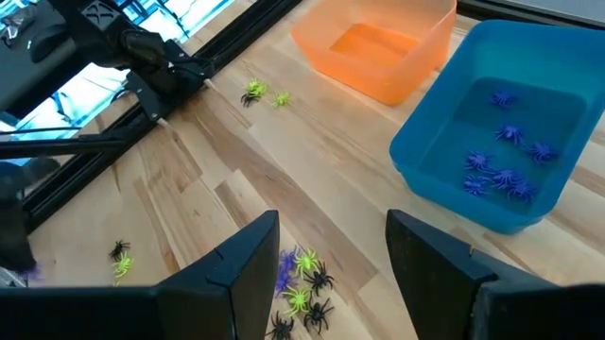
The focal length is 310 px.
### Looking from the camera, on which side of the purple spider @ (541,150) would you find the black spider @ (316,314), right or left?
Left.

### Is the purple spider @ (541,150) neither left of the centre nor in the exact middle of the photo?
Yes.

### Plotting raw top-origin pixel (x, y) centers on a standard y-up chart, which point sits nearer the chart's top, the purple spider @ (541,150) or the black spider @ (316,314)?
The black spider.

